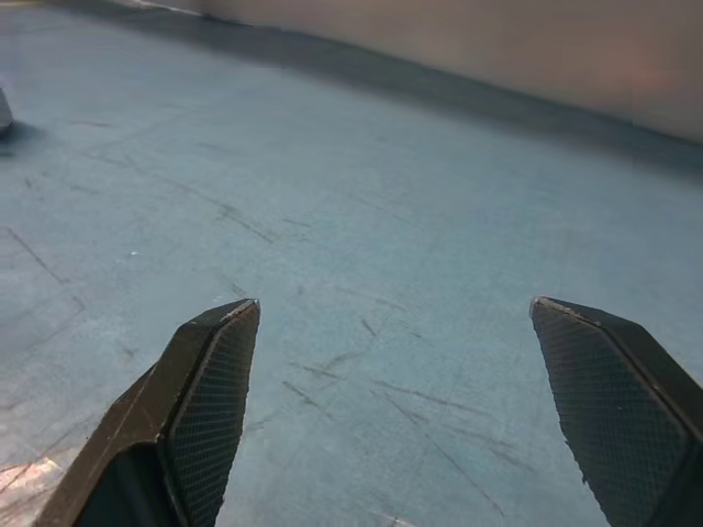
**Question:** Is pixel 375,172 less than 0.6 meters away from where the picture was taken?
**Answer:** yes

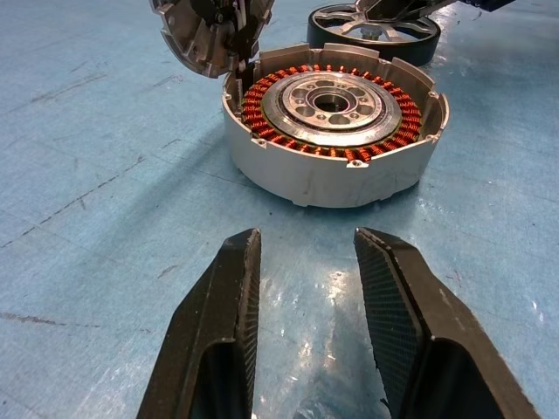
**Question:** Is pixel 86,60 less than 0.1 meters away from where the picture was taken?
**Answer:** no

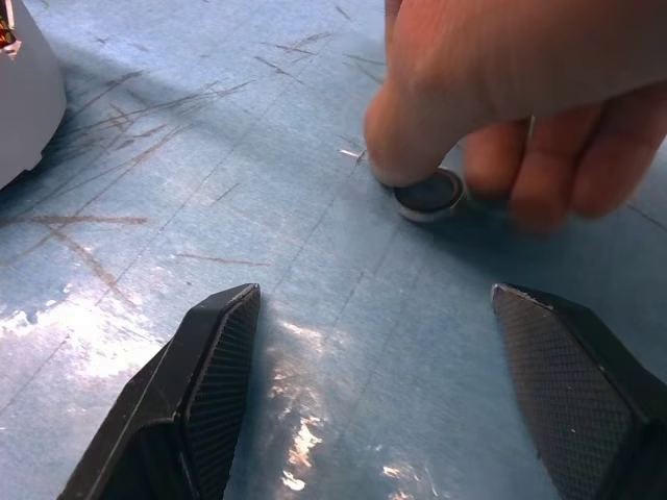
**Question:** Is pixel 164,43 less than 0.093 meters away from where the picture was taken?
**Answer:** no

